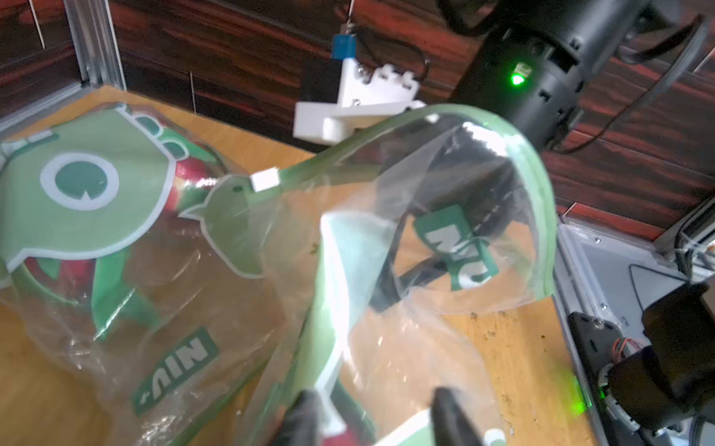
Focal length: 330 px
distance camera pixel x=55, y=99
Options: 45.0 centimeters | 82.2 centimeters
45.0 centimeters
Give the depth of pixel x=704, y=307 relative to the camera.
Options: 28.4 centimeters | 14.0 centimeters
28.4 centimeters
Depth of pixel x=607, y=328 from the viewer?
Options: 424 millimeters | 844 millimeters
424 millimeters
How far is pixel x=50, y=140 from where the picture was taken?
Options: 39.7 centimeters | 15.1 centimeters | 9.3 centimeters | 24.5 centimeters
24.5 centimeters
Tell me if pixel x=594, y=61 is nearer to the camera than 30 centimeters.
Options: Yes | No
Yes
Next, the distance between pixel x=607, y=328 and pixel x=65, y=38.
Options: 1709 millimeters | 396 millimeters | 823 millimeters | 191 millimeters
823 millimeters
